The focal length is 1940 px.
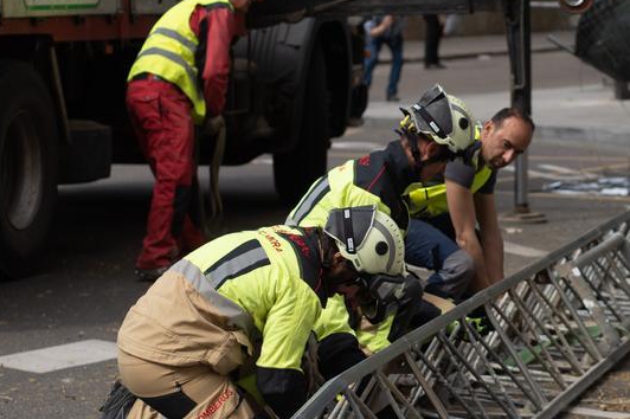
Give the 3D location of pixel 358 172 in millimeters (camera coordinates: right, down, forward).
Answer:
(165, -142, 7425)

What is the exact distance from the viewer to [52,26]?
10.5 metres

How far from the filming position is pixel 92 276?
35.5 feet

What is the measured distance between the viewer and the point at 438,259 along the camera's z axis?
7.94 metres

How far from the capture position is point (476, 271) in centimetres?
791

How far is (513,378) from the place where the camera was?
24.1 ft

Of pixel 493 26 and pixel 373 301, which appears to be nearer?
pixel 373 301

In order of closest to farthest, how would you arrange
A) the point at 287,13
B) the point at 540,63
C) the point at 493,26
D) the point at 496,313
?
the point at 496,313
the point at 287,13
the point at 540,63
the point at 493,26

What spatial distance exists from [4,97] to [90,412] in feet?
10.0

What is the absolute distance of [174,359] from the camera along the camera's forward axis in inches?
237

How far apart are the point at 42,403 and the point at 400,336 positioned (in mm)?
1583

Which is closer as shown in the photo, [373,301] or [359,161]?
[373,301]

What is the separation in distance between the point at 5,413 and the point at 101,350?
128 cm

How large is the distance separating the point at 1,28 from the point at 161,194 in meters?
1.28

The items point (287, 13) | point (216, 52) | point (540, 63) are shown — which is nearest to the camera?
point (216, 52)

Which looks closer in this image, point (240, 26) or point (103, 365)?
point (103, 365)

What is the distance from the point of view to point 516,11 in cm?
1265

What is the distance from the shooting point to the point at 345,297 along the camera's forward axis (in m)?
6.31

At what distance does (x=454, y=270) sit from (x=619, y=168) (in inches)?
336

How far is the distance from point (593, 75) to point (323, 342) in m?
24.2

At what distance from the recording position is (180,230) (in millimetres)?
10694

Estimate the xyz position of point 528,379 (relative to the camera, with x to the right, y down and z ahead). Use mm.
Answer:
(782, 623, 7104)

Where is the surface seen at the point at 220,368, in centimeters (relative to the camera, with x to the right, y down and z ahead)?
(-29, 49, 606)
